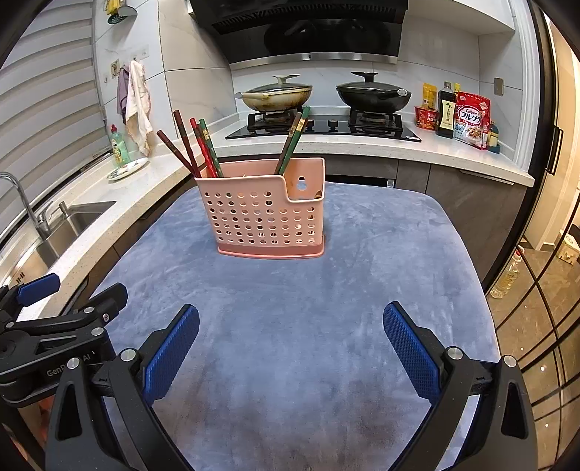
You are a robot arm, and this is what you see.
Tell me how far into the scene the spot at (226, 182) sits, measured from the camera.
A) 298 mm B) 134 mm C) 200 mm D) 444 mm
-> A)
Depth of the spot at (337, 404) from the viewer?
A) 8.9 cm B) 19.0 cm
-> B)
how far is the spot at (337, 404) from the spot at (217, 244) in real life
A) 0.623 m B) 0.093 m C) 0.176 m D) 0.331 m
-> D)
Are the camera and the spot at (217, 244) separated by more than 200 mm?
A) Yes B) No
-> A)
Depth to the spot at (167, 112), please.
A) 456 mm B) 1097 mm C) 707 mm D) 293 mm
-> C)
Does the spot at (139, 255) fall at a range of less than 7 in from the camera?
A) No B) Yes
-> A)
